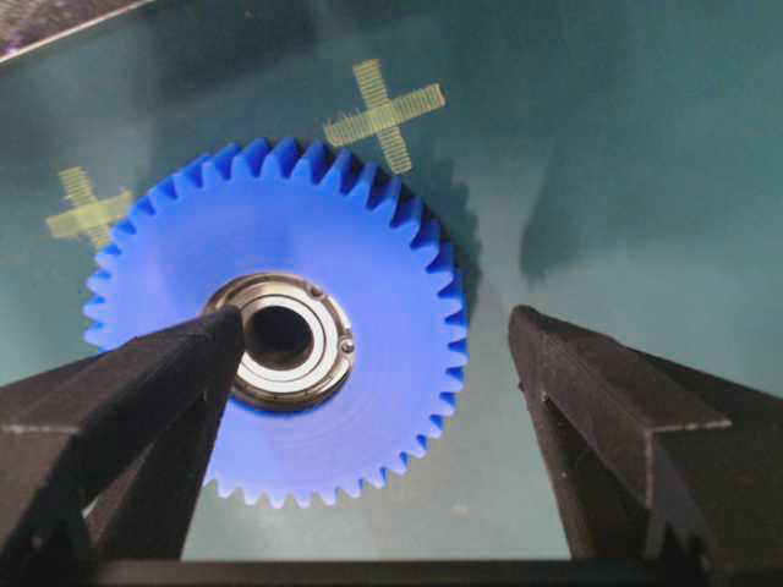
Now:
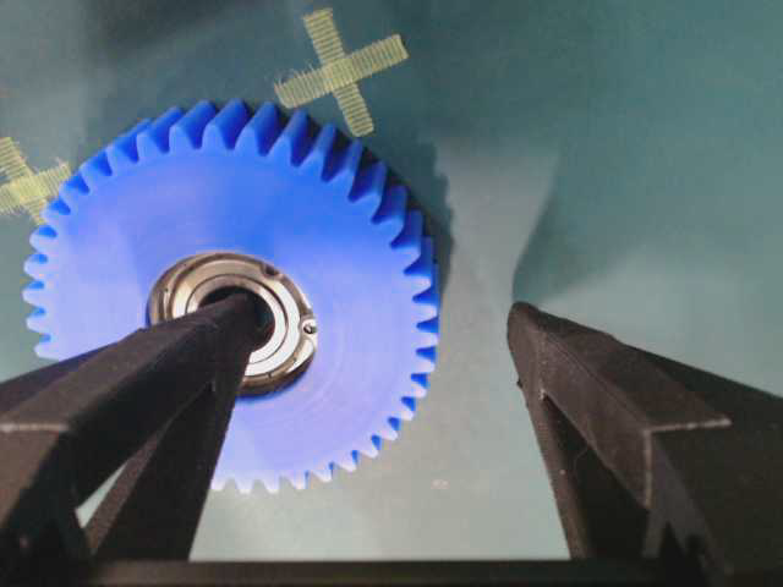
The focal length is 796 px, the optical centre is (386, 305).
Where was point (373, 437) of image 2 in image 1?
[402, 454]
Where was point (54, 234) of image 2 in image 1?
[119, 252]
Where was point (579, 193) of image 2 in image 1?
[597, 231]
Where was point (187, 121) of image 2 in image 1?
[246, 154]
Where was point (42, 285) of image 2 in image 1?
[102, 300]
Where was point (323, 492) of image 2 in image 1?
[348, 515]
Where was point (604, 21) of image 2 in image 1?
[622, 75]
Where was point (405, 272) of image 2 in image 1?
[437, 294]
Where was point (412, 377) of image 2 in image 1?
[442, 395]
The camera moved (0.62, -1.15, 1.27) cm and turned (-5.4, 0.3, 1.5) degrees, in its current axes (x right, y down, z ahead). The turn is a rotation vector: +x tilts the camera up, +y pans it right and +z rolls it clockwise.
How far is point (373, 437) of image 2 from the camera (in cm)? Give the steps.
Match in image 1: (402, 454)
Lens distortion: small
With the camera's turn undone = (402, 454) rotated by (5.4, -0.3, -1.5) degrees = (401, 377)
Shift in y = 377 − 437 = -60 px
Pixels from centre = 377 − 305 = 72 px
Depth = (focal length × move down − pixels from centre × move ahead) ÷ shift = (796 × (-1.15) − 72 × 1.27) ÷ (-60) = (-915.4 − 91.44) ÷ (-60) = -1006.84 ÷ (-60) = 16.8 cm
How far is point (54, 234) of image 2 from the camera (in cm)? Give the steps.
Match in image 1: (119, 252)
Lens distortion: small
With the camera's turn undone = (119, 252) rotated by (5.4, -0.3, -1.5) degrees = (109, 183)
Shift in x = 109 − 54 = 55 px
Pixels from centre = 109 − 386 = -277 px
Depth = (focal length × move right − pixels from centre × move ahead) ÷ shift = (796 × 0.62 − (-277) × 1.27) ÷ 55 = (493.52 − (-351.79)) ÷ 55 = 845.31 ÷ 55 = 15.4 cm
